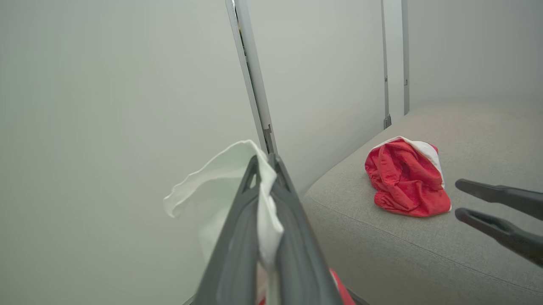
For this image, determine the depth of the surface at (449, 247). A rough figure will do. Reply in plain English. Measured from the camera, the surface at (449, 247) is 35 centimetres away.
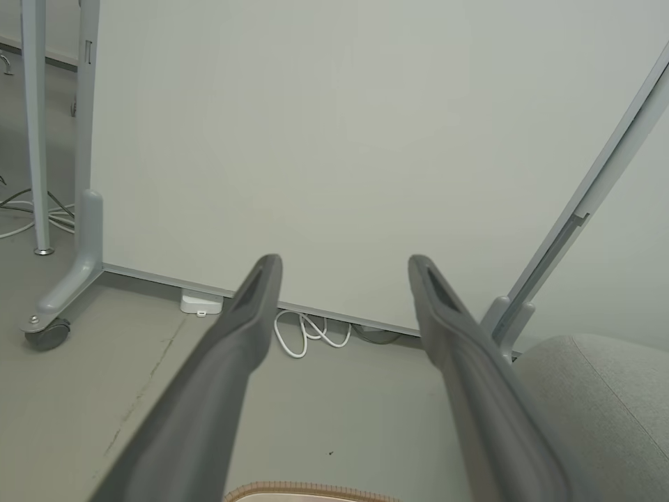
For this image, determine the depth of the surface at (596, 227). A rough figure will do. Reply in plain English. Measured from the camera, the surface at (596, 227) is 75 centimetres away.
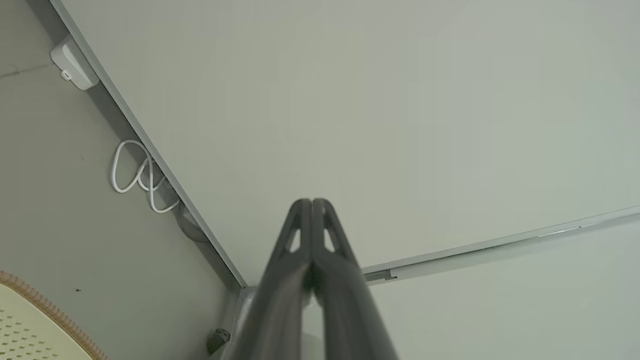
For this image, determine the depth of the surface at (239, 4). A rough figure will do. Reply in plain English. Measured from the camera, the surface at (239, 4) is 60 centimetres away.
